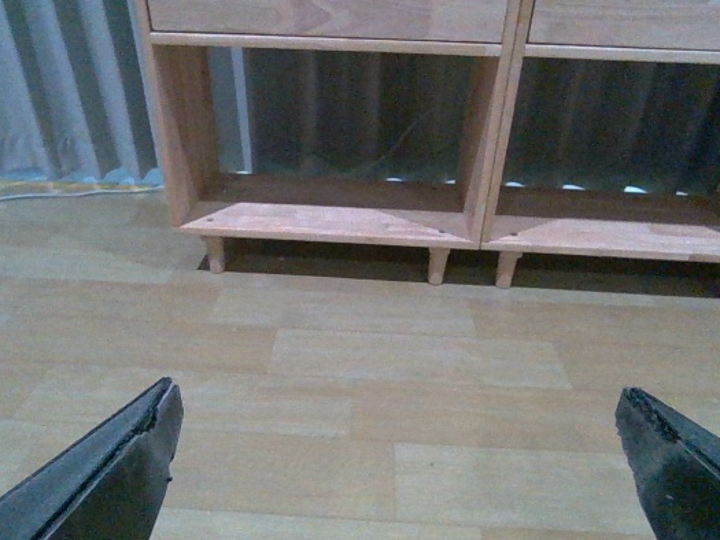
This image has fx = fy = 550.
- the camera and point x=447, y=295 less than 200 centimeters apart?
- Yep.
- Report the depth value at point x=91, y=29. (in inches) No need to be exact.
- Maybe 50 inches.
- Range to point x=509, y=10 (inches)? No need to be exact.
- Close to 34 inches.
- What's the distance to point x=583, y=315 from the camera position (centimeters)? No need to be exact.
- 105 centimeters from the camera.
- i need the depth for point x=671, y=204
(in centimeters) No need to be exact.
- Point x=671, y=204 sits about 125 centimeters away.
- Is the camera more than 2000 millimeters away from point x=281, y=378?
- Nope.
